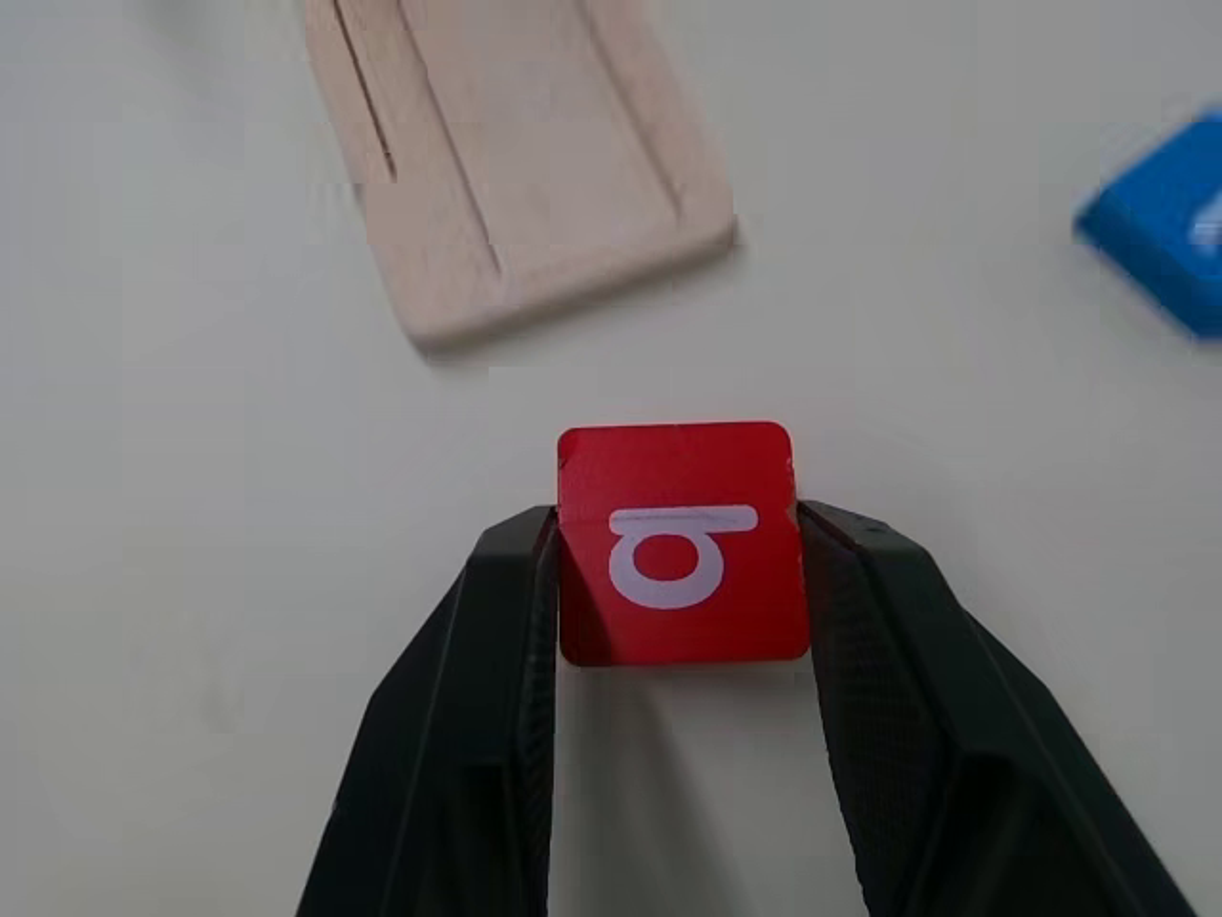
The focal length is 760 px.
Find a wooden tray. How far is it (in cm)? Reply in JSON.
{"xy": [516, 155], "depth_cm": 13.6}
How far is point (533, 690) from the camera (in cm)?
6.9
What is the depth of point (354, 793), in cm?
5.9
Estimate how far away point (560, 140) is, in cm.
13.6
